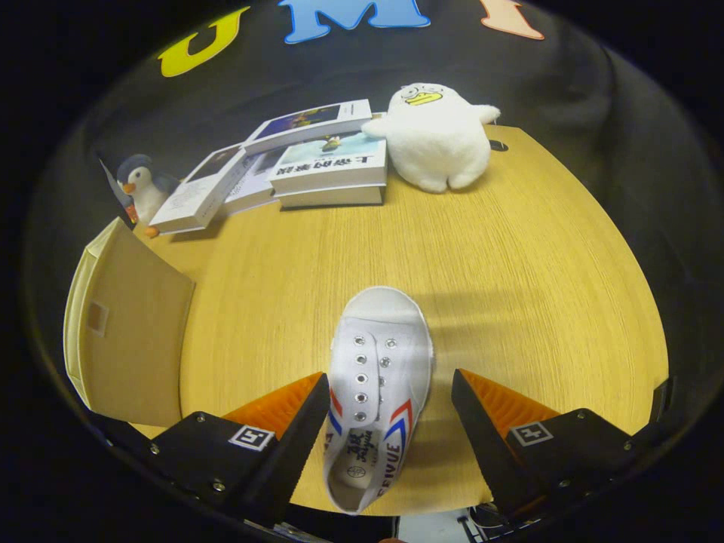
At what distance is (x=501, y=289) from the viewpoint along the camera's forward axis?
0.23m

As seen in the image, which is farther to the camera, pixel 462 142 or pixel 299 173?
pixel 299 173

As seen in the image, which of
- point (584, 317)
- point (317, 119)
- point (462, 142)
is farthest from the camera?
point (317, 119)

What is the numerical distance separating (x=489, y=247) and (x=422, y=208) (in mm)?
109

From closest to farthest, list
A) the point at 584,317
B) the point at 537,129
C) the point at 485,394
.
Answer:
1. the point at 485,394
2. the point at 584,317
3. the point at 537,129

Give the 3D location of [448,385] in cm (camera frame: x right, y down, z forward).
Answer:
(7.7, 12.1, 19.5)

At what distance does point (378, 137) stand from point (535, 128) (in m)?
0.49

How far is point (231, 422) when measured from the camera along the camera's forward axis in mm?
74

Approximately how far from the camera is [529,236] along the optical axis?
259 millimetres

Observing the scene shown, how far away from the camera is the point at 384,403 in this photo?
16.0 cm

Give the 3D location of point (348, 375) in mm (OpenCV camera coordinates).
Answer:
(-12, 91, 176)

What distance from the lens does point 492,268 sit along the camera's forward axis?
0.811ft

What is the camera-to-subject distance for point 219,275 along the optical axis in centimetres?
33.2

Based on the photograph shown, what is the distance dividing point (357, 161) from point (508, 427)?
1.107 feet

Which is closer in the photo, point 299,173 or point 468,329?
point 468,329

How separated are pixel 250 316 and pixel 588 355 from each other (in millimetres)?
396

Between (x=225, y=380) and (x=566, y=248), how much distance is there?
0.47 meters

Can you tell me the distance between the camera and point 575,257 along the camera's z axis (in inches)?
8.92

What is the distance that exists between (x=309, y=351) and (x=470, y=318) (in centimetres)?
16.9

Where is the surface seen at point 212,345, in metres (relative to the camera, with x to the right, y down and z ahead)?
(-0.201, 0.108, 0.270)

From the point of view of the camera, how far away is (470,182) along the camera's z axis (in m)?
0.31

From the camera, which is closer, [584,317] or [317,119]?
[584,317]

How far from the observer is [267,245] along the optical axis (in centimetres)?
33.9
